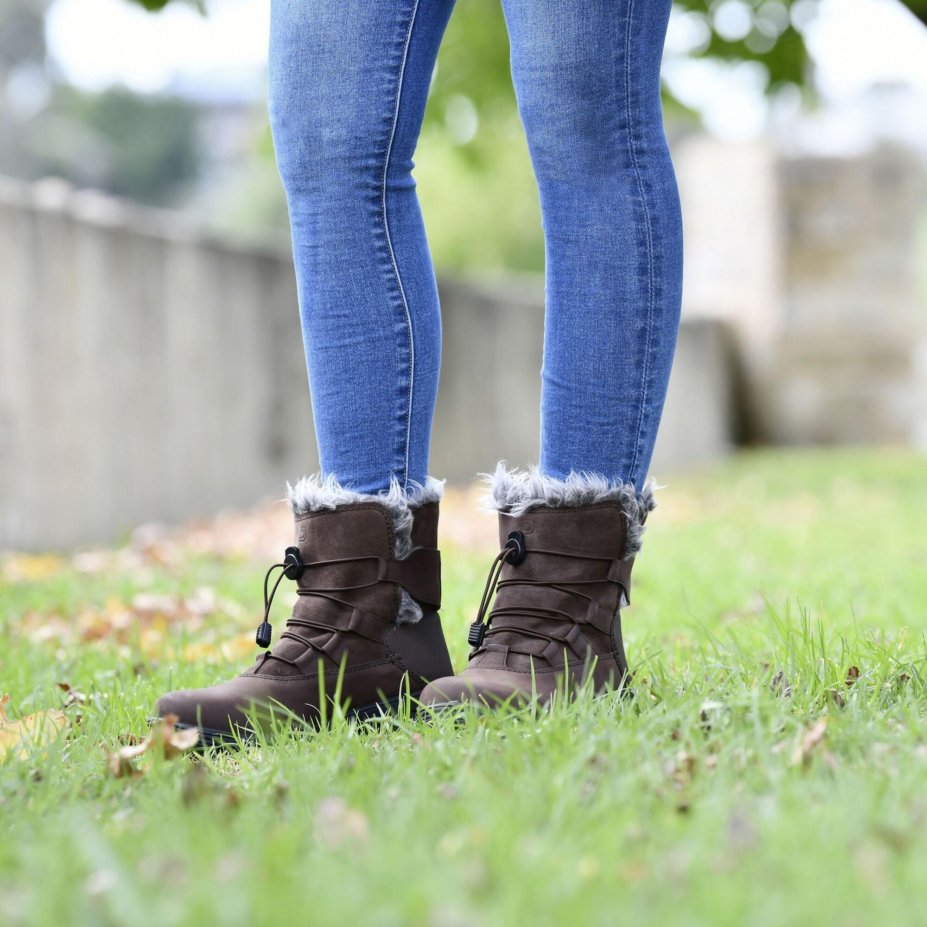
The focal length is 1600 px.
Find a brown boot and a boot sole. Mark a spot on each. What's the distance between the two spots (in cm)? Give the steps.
Brown boot: pixel (341, 615), depth: about 144.3 cm
Boot sole: pixel (249, 735), depth: about 138.6 cm
Gap in the image plane: about 12.4 cm
Depth gap = 144.3 - 138.6 = 5.7 cm
Total distance = sqrt(gap in the image plane^2 + depth gap^2) = sqrt(12.4^2 + 5.7^2) = 13.6 cm
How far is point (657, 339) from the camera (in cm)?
142.7
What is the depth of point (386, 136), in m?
1.432
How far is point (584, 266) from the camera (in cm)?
141.6
